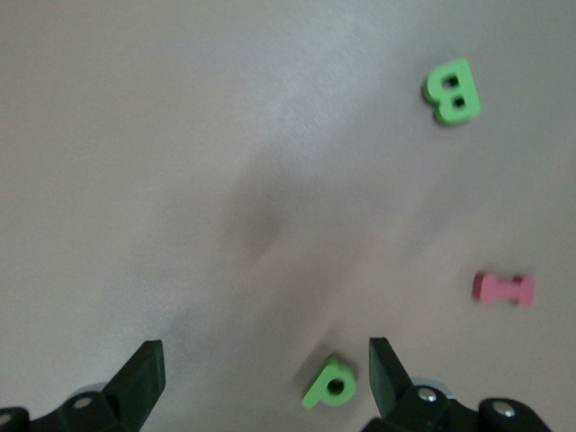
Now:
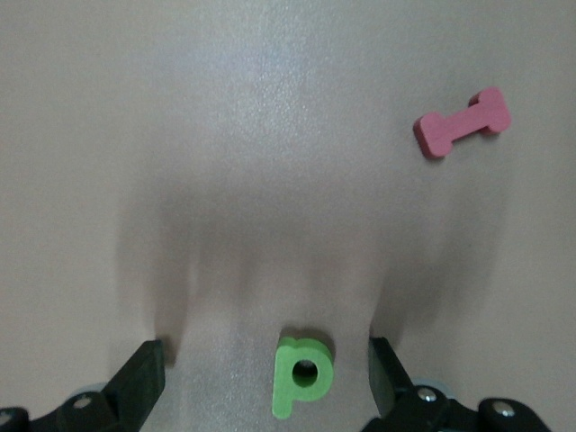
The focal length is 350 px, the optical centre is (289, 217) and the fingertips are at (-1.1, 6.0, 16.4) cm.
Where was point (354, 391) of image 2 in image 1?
[366, 401]
